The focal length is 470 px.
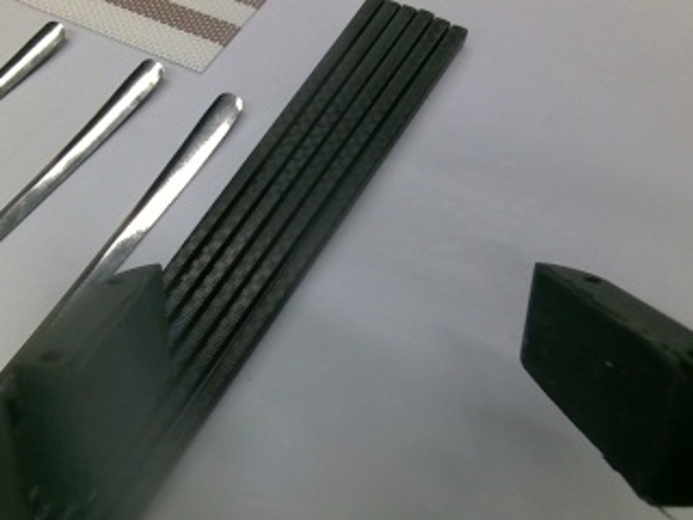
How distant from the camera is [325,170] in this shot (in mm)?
140

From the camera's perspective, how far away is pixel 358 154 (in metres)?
0.14

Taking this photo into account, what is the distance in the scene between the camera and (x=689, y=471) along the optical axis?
6.6cm

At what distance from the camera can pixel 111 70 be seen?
0.16 metres

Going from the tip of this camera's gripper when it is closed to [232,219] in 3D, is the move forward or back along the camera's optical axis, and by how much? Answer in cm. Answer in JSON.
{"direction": "forward", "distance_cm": 1.8}

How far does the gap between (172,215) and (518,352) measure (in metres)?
0.10

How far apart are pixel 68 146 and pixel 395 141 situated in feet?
0.34

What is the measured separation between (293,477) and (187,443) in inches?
1.04

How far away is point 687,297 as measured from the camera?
0.436 feet

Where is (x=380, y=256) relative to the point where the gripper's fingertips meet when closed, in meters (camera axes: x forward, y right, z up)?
(0.021, 0.011, 0.007)

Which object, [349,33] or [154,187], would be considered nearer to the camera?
[154,187]

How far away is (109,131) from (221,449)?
4.17 inches

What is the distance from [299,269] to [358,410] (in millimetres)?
39

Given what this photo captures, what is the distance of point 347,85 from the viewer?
0.15 m

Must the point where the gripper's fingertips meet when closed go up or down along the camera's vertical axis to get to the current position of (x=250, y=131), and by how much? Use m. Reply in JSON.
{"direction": "up", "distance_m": 0.048}

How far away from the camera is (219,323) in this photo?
0.12 meters

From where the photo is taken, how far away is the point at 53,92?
0.503ft

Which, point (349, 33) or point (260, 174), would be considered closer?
point (260, 174)

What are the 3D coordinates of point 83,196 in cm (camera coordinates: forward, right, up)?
(13.7, -8.1, 2.0)

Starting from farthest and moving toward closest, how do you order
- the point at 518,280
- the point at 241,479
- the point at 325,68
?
the point at 325,68
the point at 518,280
the point at 241,479

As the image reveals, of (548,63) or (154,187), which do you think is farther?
(548,63)

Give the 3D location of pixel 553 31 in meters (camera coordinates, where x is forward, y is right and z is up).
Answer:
(0.174, 0.073, 0.082)

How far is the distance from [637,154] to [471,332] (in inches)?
3.19

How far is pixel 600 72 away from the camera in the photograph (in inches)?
6.55

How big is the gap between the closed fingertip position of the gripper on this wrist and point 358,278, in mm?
18

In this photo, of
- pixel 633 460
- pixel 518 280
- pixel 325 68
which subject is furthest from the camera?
pixel 325 68

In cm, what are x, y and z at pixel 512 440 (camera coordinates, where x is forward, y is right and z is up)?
(11.5, 3.9, -4.3)
